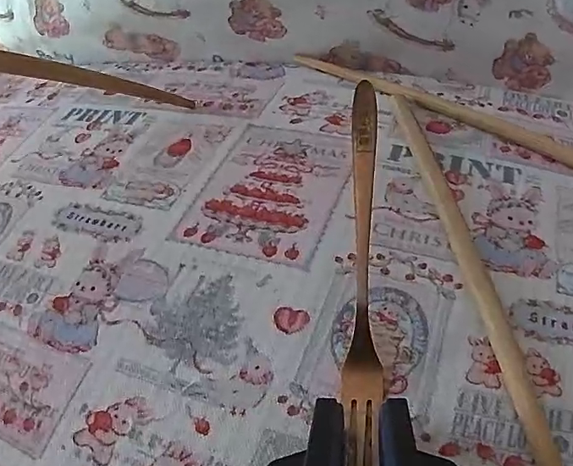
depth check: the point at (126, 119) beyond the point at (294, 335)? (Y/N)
Y.

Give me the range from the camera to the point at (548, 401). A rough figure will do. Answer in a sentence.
Its depth is about 12 cm.

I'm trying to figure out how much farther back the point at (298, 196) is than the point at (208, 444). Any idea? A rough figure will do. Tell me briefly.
6 cm, approximately.

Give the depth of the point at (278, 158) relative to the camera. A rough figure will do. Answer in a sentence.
The camera is 21 cm from the point at (278, 158).

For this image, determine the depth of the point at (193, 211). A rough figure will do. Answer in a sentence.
It's about 19 cm away.

